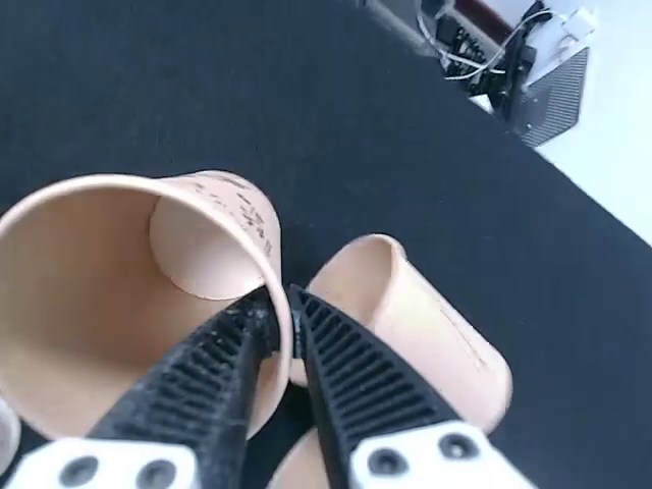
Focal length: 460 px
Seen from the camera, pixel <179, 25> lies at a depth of 26 centimeters.
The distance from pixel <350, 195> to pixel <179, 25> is 13 centimeters.
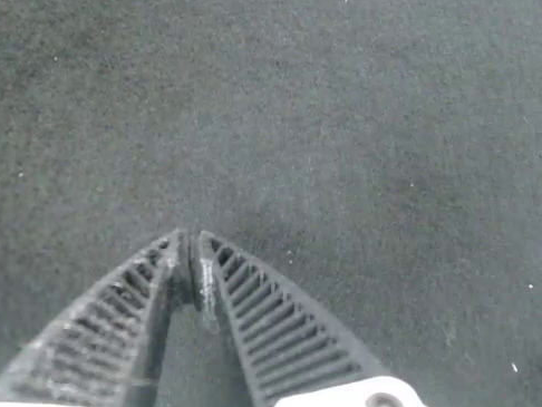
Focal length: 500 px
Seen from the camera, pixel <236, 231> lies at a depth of 18 centimeters.
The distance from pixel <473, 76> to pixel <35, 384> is 21 centimeters.
